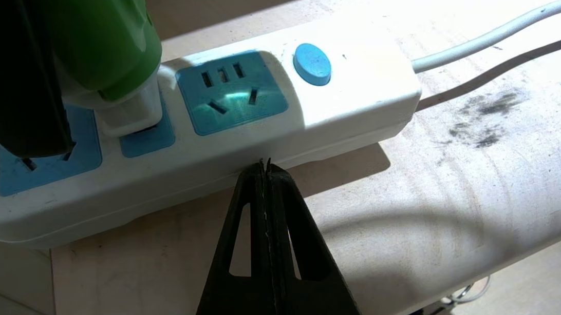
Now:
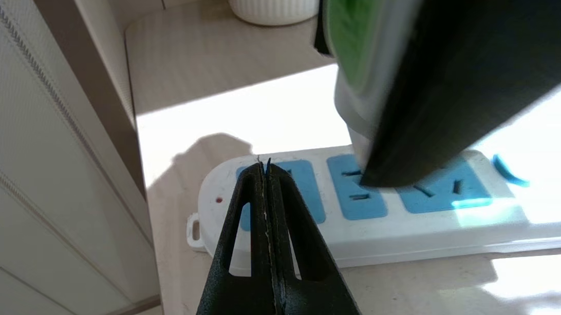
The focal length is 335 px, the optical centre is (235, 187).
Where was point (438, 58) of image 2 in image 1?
on the gripper
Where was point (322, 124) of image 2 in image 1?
hidden
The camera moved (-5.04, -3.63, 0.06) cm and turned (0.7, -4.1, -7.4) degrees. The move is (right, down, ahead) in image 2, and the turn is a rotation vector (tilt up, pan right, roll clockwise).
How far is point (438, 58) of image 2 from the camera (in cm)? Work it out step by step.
Match in image 1: it moves with the camera, so can't triangulate
Depth ≈ 5.7 cm
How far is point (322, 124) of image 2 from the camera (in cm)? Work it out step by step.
Match in image 1: hidden, so can't triangulate
Depth ≈ 26.9 cm
